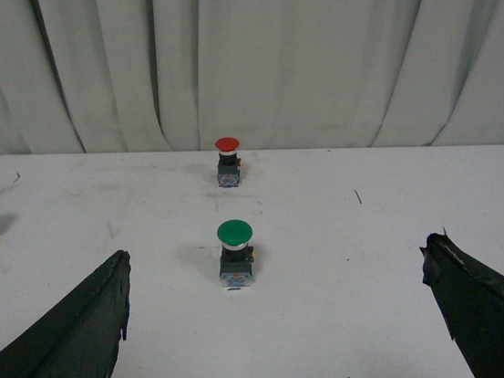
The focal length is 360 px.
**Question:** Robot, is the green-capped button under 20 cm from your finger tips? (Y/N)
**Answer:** N

